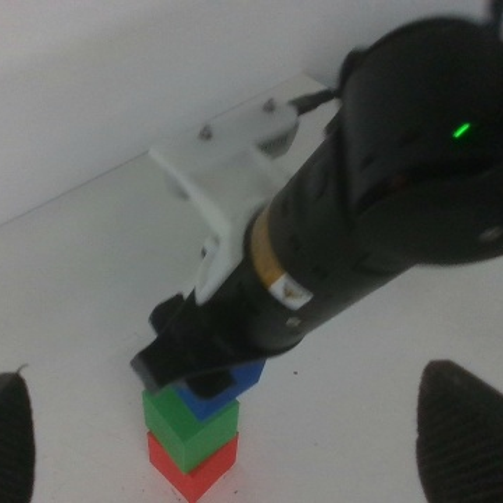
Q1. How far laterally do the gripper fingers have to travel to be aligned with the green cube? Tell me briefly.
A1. Best guess: 13 millimetres left.

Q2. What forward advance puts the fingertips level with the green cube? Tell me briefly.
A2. Still 245 millimetres.

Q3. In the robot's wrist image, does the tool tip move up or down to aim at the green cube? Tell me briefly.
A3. Nudge it down.

